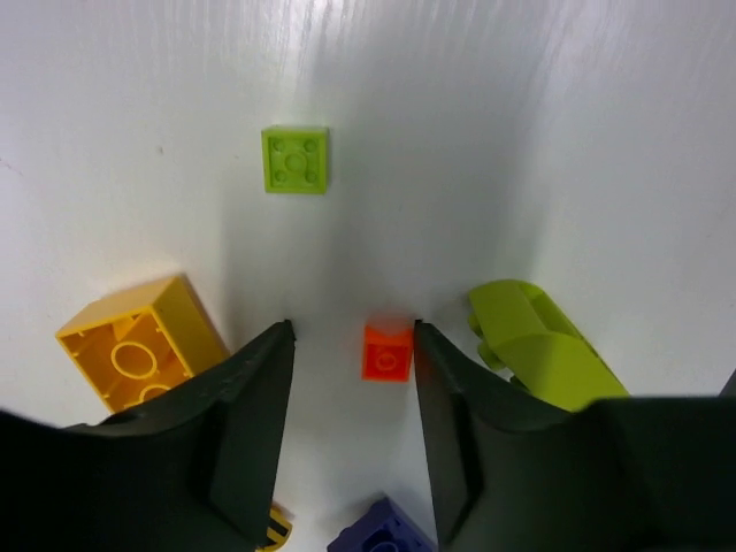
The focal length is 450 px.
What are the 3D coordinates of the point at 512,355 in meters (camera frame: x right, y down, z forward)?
(0.037, 0.021, 0.118)

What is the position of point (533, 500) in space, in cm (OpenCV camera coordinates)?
(1.8, 2.5, 5.0)

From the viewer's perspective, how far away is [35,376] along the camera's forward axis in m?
0.158

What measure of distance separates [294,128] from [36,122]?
0.071 metres

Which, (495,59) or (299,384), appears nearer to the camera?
(495,59)

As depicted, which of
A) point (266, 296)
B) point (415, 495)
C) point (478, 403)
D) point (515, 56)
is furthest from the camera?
point (415, 495)

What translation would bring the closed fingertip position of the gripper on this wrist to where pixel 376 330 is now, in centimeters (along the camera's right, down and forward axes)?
(0.8, -0.1, 0.1)

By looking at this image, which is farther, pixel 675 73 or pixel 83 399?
pixel 83 399

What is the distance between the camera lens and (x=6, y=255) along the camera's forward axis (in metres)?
0.139

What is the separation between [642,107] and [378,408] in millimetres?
125

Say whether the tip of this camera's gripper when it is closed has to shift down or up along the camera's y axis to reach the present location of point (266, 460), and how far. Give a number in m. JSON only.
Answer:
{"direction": "down", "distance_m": 0.027}

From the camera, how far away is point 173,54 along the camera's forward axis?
11.5 cm

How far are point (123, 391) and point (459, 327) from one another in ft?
0.352

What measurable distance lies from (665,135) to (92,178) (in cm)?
16.2

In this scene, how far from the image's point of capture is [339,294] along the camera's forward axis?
14.4cm

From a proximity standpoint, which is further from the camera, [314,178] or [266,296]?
[266,296]

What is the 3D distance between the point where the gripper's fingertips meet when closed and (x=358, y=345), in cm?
0.6

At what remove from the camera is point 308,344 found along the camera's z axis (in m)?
0.152

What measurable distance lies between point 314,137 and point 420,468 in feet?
0.435

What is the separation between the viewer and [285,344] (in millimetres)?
136

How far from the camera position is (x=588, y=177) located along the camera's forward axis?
12.8 centimetres

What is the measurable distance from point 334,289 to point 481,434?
3.48 inches

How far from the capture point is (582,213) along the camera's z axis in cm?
13.3

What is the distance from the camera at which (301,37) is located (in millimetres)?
113

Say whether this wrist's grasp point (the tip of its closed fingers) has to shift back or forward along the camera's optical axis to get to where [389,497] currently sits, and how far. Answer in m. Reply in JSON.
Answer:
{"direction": "forward", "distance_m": 0.036}

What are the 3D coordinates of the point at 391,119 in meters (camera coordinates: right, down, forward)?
(0.005, -0.043, 0.121)

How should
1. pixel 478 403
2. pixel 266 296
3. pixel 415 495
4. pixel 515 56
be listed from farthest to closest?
pixel 415 495, pixel 266 296, pixel 515 56, pixel 478 403
